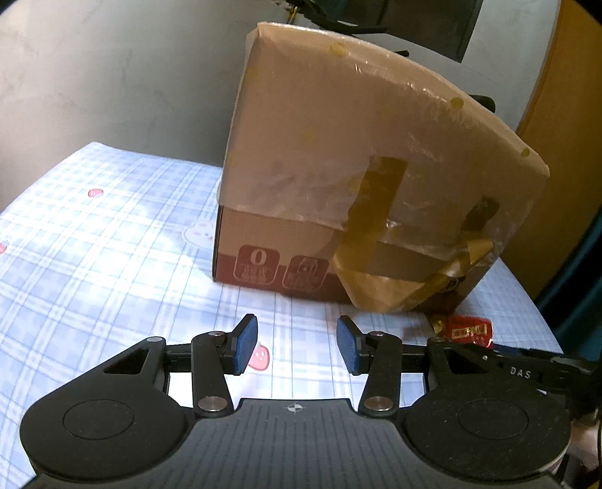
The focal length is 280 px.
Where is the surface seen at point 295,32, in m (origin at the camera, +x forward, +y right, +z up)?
(0.121, -0.002, 0.122)

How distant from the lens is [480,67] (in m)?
0.808

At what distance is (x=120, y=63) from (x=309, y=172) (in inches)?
39.05

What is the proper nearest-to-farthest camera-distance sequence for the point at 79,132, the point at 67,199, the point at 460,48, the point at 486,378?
the point at 486,378 → the point at 67,199 → the point at 79,132 → the point at 460,48

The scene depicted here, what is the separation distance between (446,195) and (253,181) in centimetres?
14.7

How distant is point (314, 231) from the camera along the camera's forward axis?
8.46 inches

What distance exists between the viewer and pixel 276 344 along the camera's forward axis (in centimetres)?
22.4

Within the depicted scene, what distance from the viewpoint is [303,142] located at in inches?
6.56

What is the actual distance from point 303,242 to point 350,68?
0.440ft

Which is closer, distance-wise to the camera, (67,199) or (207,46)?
(67,199)

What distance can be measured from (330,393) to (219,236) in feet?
0.500

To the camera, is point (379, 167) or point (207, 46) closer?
point (379, 167)

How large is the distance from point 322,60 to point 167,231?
0.784 feet

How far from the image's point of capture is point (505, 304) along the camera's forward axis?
0.375 meters

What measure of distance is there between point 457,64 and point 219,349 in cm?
134.6

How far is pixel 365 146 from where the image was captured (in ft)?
0.555

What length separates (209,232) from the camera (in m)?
0.307

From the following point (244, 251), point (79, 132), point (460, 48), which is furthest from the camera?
point (460, 48)

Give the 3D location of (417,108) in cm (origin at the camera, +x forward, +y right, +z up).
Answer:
(15.0, 7.5, 9.1)

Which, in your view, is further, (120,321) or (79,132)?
(79,132)

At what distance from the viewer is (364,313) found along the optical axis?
0.919ft

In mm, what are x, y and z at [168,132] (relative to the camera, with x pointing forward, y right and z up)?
(1048, -570, 518)

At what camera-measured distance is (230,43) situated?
3.260 ft
